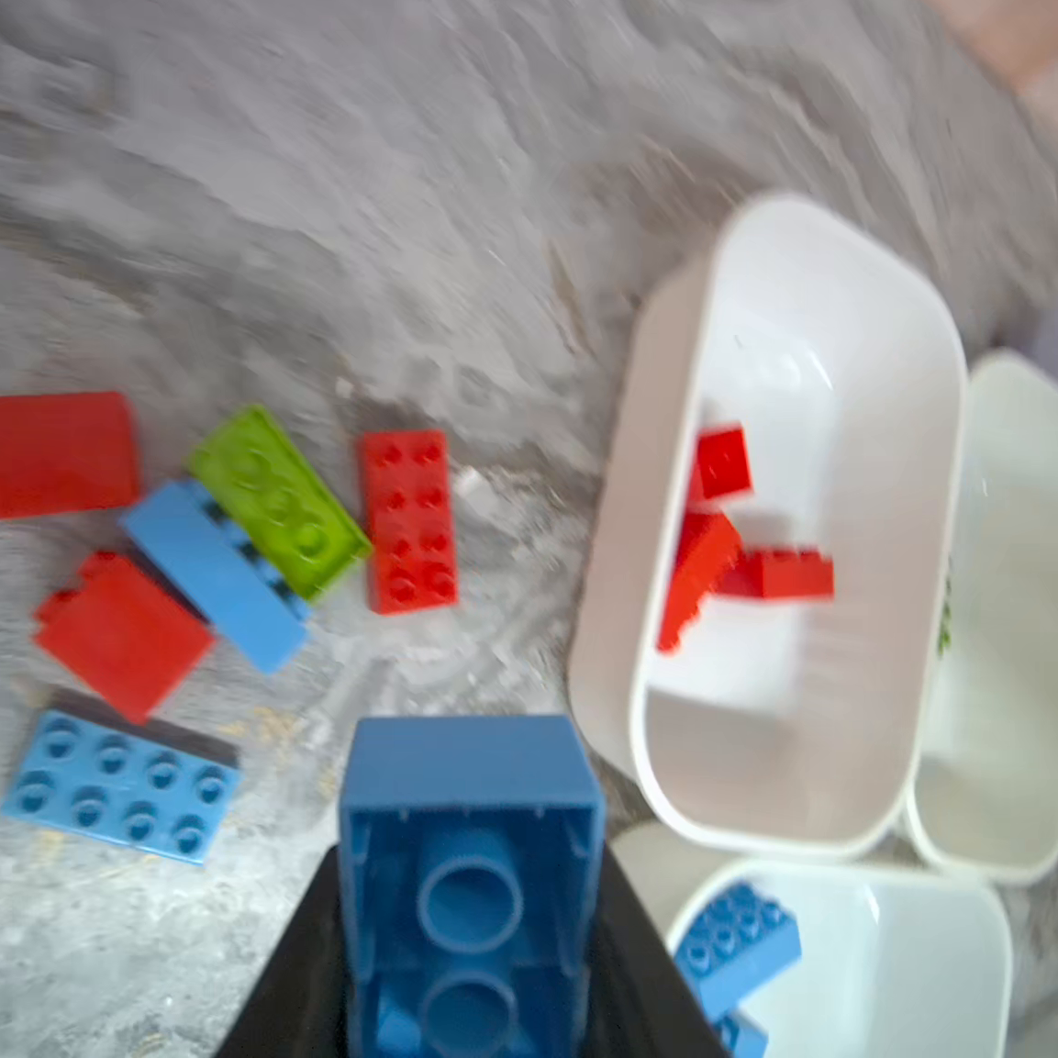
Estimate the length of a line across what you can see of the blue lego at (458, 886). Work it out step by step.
Physical size: about 3.1 cm
Edges: (341, 886), (596, 886)
Apparent size = 596 - 341 = 255 px
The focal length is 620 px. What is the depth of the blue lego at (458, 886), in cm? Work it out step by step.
Distance = focal length * physical size / apparent size = 620 * 3.1 / 255 = 7.5 cm
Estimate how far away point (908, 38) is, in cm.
39.2
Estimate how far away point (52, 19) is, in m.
0.20
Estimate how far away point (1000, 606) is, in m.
0.39
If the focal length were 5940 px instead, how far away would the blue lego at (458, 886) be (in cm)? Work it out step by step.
Distance = focal length * physical size / apparent size = 5940 * 3.1 / 255 = 72.2 cm
